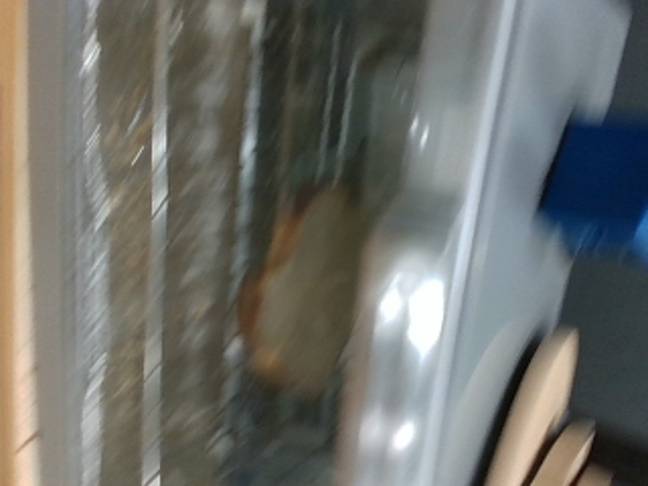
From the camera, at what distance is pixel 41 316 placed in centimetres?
27.5

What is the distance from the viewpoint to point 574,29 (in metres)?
0.234

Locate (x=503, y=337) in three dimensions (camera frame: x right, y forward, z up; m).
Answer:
(0.070, 0.258, -0.040)

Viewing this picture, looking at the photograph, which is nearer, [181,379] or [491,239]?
[491,239]

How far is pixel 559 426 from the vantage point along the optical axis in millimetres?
338

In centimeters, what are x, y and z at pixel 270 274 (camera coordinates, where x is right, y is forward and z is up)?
(-3.1, 30.1, -1.7)

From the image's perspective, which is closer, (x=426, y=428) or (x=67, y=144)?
(x=426, y=428)

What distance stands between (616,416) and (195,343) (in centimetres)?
34.8

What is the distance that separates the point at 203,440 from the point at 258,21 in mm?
216

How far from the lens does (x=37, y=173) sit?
0.256 meters

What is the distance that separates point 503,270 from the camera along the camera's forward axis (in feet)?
0.765

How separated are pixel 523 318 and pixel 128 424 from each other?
19.3cm

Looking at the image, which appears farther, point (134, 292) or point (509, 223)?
point (134, 292)

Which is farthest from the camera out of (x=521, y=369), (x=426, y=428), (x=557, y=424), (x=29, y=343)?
(x=557, y=424)

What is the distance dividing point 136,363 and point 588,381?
1.187 feet

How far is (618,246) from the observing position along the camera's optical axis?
237mm

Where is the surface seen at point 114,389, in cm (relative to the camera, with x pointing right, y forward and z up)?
(-10.3, 29.4, -7.0)

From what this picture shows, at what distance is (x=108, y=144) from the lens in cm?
26.2

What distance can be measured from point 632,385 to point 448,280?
0.346 meters

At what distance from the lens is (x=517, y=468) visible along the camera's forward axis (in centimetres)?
26.5

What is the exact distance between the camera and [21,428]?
0.935ft

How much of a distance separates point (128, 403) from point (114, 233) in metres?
0.085

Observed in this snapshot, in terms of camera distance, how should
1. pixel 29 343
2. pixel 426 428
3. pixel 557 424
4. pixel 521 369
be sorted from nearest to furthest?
pixel 426 428 < pixel 29 343 < pixel 521 369 < pixel 557 424
